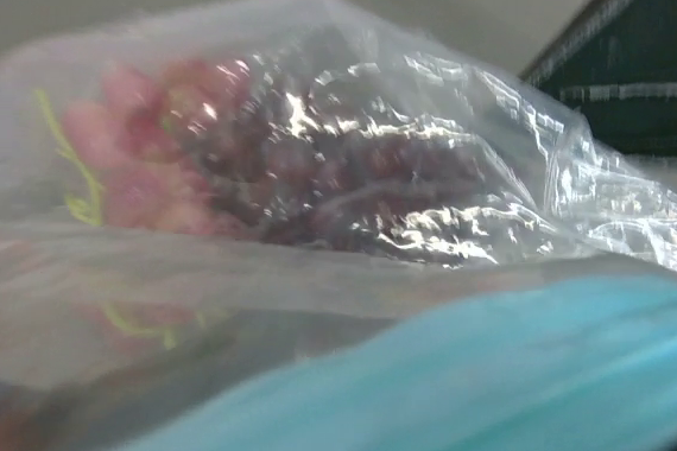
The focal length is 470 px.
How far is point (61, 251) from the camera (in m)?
0.199
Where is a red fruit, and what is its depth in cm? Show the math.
Pixel: (92, 129)
Edges: (74, 146), (119, 124)
Span in the image = √((119 − 74)² + (146 − 124)²) = 50 px
True span ≈ 2.2 cm
Depth = focal length × true span / span in the image = 470 × 2.2 / 50 = 20.7 cm
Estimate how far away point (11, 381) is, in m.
0.176
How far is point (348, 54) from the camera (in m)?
0.271
